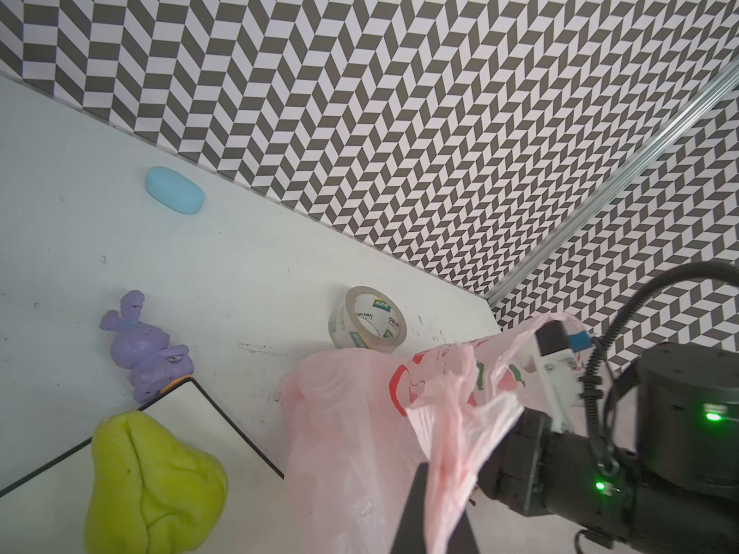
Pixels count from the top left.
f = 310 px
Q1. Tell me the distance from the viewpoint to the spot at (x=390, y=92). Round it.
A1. around 51 cm

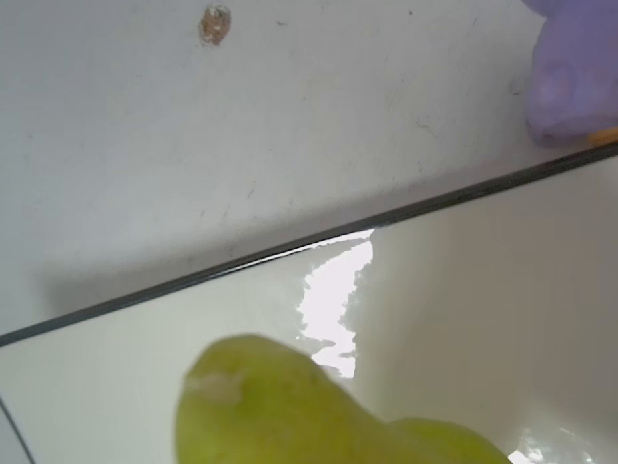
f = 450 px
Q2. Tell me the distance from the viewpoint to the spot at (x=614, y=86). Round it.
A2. around 9 cm

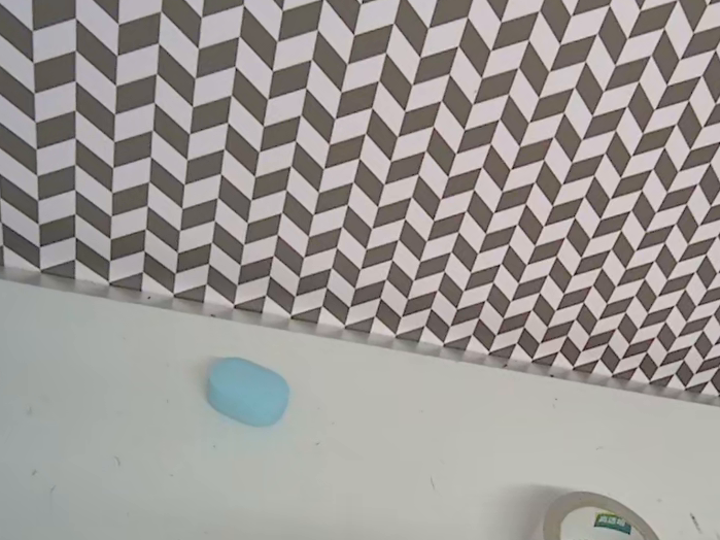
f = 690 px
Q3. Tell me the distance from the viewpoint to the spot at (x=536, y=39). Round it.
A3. around 53 cm

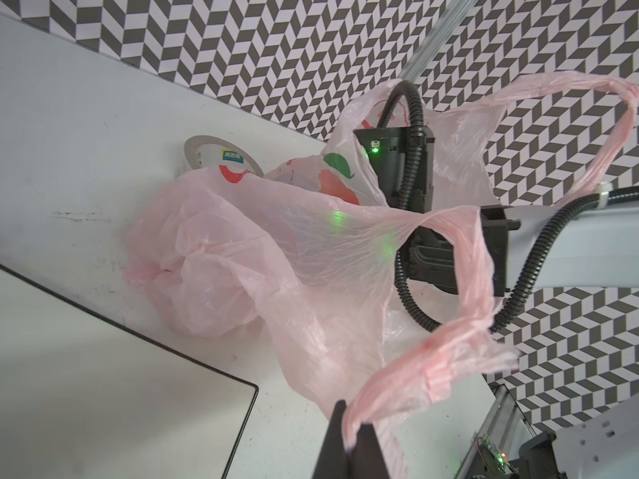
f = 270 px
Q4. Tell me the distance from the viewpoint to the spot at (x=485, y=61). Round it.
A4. around 60 cm

